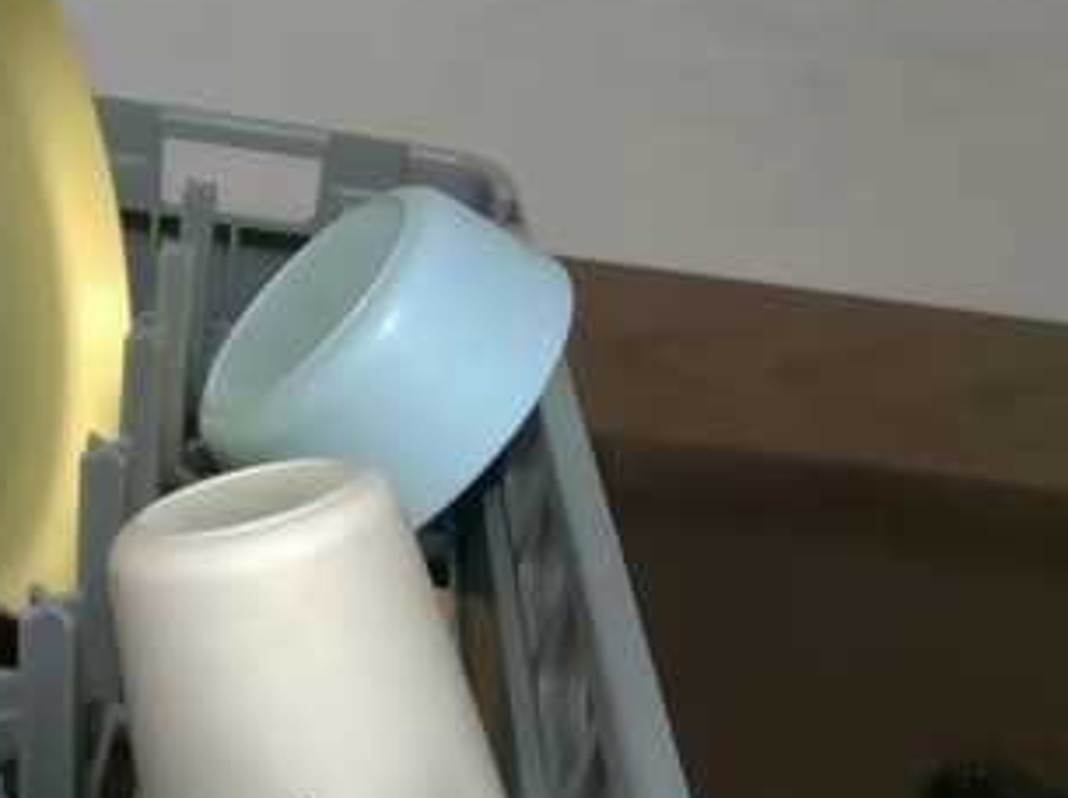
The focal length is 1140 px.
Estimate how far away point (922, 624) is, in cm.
39.8
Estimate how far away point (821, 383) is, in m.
0.551
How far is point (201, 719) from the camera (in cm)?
19.8
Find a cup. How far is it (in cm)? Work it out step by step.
Location: (302, 708)
Edges: (134, 760), (472, 703)
Apparent span = sqrt((472 - 134)^2 + (760 - 703)^2) = 343 px
Physical span: about 6.4 cm
Distance = focal length * physical span / apparent span = 1140 * 6.4 / 343 = 21.3 cm
